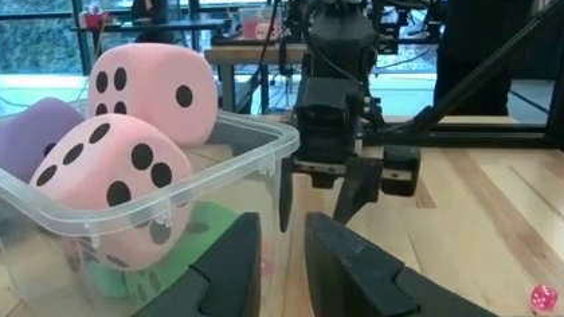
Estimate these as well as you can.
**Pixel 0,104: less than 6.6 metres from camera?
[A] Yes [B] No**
[A] Yes

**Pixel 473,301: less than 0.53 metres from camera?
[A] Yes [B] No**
[A] Yes

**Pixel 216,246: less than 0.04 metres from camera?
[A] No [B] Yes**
[A] No

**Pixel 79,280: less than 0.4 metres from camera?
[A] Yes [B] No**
[A] Yes

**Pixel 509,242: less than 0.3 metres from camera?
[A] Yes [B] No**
[B] No

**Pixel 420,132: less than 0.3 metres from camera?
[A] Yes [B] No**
[B] No

